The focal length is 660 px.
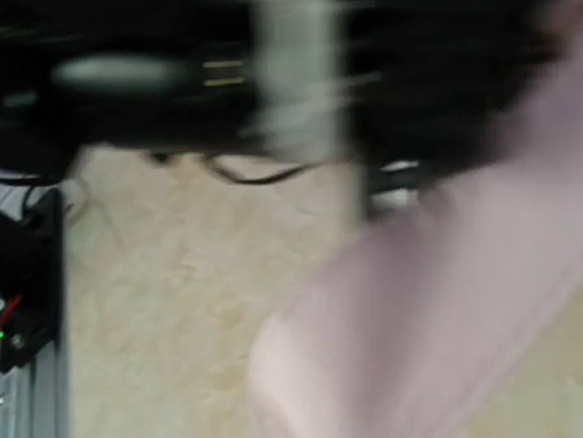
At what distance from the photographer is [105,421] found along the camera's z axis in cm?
38.0

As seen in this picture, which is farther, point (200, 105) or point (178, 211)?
point (178, 211)

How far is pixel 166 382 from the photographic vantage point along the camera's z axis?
1.189 feet

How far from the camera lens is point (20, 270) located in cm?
53.3

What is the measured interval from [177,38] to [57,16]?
0.118 feet

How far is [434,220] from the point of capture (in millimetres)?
176

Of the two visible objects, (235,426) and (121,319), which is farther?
(121,319)

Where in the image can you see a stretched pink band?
(481, 307)

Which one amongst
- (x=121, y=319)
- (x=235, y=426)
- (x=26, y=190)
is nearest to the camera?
(x=235, y=426)

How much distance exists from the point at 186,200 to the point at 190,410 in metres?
0.163

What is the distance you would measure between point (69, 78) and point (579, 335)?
0.200 m

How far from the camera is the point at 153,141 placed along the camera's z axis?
8.81 inches

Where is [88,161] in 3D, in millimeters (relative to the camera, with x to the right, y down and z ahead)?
(-196, -54, 625)

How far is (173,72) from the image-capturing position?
0.652 feet

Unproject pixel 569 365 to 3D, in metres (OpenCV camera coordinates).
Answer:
(0.098, 0.052, 0.221)

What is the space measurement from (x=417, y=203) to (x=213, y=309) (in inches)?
8.43

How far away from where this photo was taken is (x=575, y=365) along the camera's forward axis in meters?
0.220

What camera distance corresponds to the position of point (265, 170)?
412 millimetres
